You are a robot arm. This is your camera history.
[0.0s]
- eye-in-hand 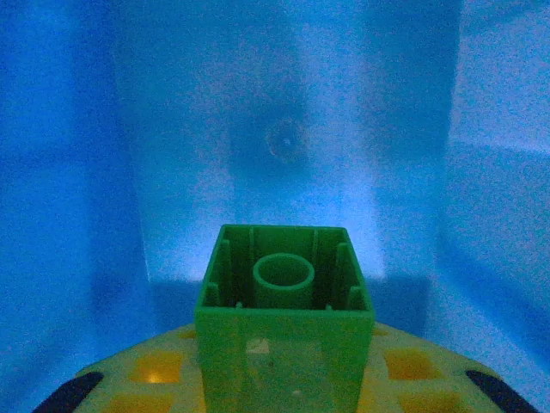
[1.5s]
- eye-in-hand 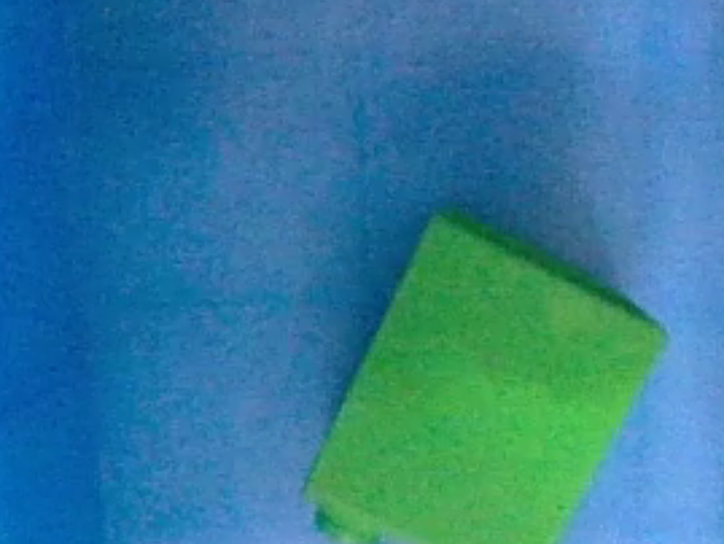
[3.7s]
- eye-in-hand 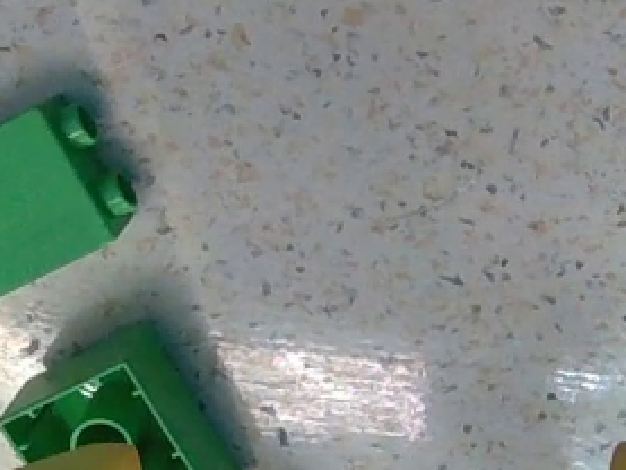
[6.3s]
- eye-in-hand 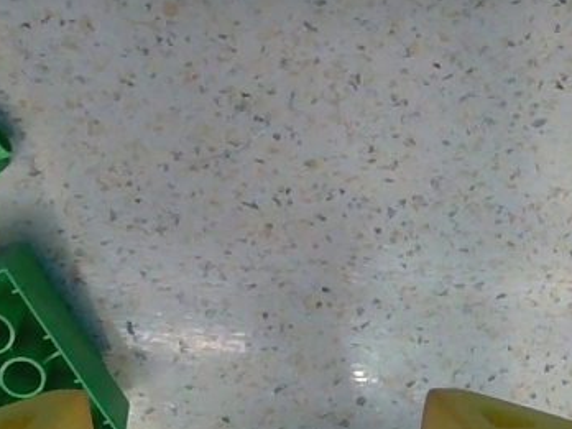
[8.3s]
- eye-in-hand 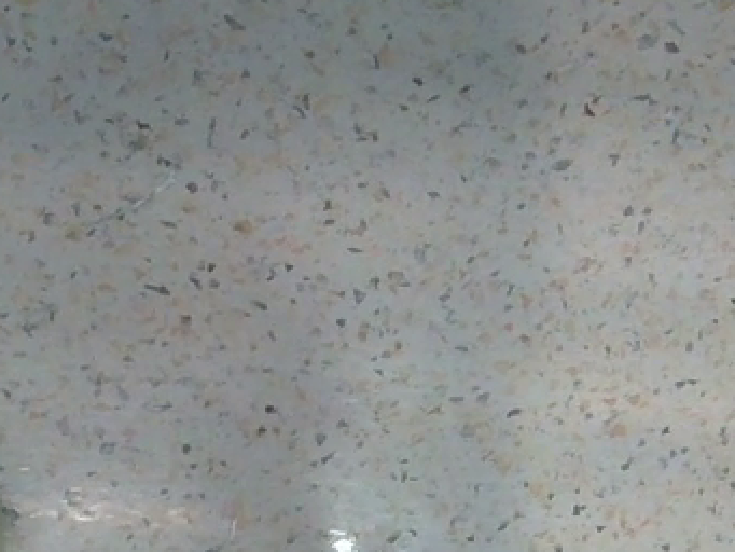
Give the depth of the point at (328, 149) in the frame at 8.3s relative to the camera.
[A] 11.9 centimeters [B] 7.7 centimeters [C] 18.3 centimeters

C

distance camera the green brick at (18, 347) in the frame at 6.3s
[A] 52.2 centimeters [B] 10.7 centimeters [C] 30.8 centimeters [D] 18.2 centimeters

D

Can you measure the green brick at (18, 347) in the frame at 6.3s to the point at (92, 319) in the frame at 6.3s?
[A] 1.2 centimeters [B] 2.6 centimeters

B

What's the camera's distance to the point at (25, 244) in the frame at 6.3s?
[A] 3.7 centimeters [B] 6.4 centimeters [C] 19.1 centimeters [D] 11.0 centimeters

C

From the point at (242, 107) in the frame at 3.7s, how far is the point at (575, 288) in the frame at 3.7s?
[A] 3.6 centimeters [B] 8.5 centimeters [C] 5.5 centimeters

B

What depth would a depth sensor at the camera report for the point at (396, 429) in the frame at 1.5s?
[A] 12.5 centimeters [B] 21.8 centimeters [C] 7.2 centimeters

A

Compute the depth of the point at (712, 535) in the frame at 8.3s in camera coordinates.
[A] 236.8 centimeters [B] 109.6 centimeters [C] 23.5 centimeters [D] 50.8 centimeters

C

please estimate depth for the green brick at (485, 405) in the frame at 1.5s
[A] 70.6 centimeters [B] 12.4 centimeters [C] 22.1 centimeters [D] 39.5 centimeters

B

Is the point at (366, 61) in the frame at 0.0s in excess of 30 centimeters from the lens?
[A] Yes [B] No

B

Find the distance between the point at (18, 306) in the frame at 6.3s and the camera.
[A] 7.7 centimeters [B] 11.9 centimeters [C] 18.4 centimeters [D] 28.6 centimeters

C

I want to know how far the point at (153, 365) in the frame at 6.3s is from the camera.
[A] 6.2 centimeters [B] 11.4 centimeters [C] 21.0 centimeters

C

